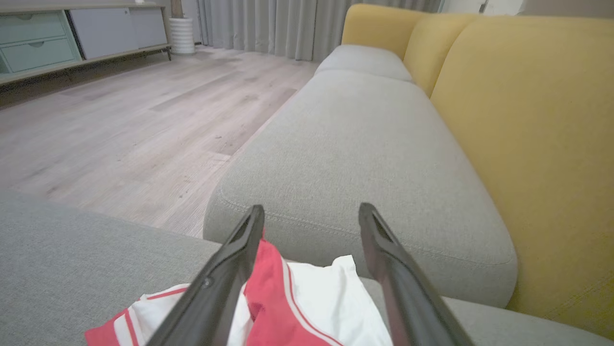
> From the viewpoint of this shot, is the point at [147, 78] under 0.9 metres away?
No.
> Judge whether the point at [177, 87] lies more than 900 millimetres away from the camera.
Yes.
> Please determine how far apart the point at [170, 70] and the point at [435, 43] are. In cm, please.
215.2 centimetres.
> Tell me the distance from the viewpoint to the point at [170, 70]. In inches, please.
83.6 inches.
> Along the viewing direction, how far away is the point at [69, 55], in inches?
60.0 inches.
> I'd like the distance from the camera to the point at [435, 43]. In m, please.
1.198 metres.
